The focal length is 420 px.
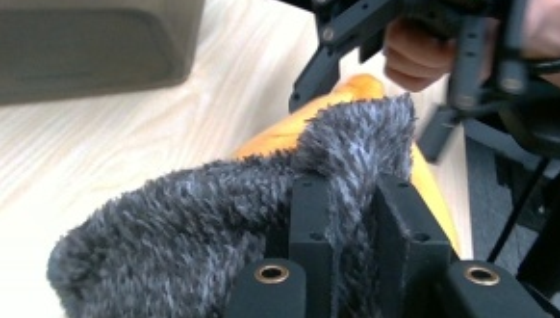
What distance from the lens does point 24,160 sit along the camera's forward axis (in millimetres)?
267

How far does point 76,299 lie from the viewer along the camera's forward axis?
0.11 metres

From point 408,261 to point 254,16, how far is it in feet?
1.39

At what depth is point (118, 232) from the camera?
10.7cm

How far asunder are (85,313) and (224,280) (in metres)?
0.04

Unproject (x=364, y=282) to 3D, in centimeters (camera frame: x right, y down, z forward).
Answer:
(1.9, 2.8, 9.1)

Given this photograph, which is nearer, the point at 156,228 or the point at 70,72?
the point at 156,228

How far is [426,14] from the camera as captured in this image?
0.702 feet

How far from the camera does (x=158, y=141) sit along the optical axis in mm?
301

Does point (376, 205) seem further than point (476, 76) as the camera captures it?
No

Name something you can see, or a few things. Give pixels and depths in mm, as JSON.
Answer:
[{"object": "cloth", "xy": [195, 228], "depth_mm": 101}]

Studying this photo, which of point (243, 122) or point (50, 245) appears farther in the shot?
point (243, 122)

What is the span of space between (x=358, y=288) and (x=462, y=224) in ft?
0.81

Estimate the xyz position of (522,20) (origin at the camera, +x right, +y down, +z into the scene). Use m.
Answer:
(0.114, -0.065, 0.189)

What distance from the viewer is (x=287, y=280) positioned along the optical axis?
6.7cm

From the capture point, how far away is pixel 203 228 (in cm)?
10.1

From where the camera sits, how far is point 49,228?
0.24 m

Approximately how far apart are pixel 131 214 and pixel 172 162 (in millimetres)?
185
